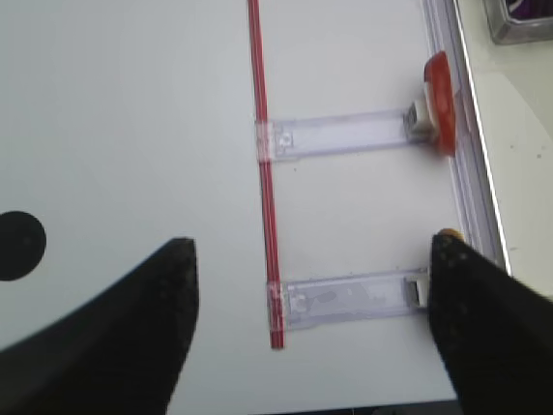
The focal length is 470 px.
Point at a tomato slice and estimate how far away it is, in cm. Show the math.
Position in the image: (437, 74)
Edge pixels: (434, 55), (448, 155)
Size in the image = √((448 - 434)² + (155 - 55)²) = 101 px
Actual size ≈ 8.0 cm
Distance from the camera = focal length × actual size / size in the image = 470 × 8.0 / 101 = 37.2 cm
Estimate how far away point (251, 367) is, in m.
0.38
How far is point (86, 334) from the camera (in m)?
0.07
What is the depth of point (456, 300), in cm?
10.0
